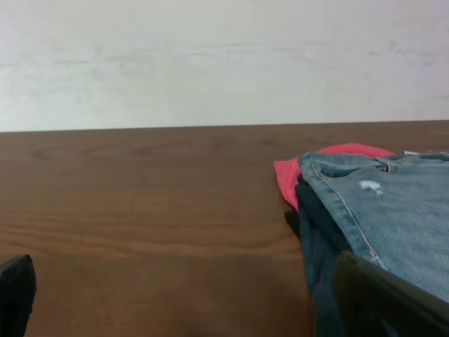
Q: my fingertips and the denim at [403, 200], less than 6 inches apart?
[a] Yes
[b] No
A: b
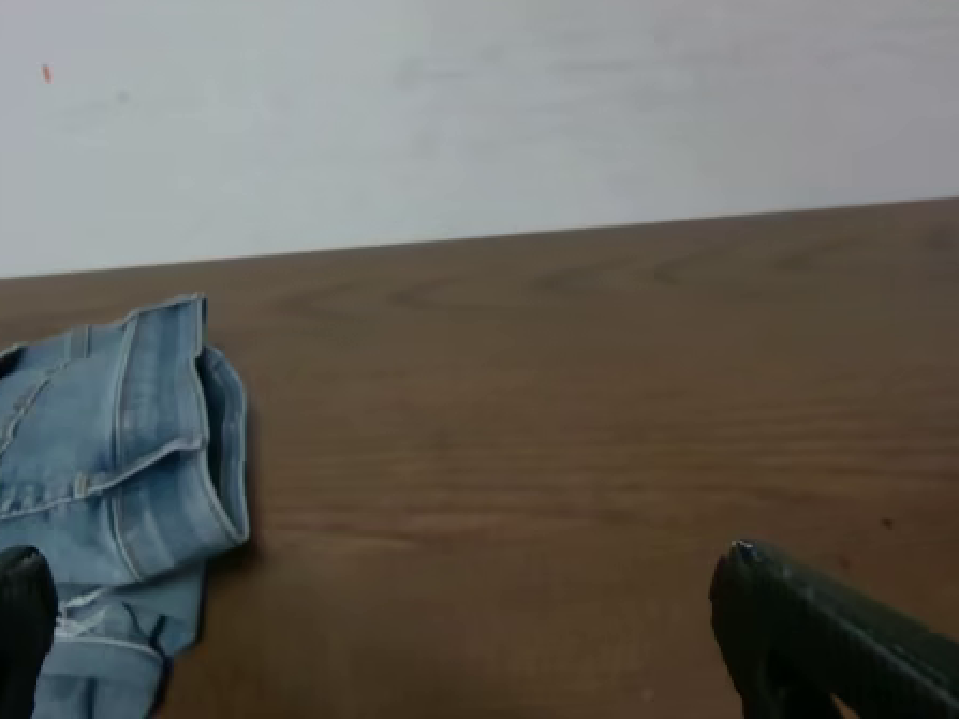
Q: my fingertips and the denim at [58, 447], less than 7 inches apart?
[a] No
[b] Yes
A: a
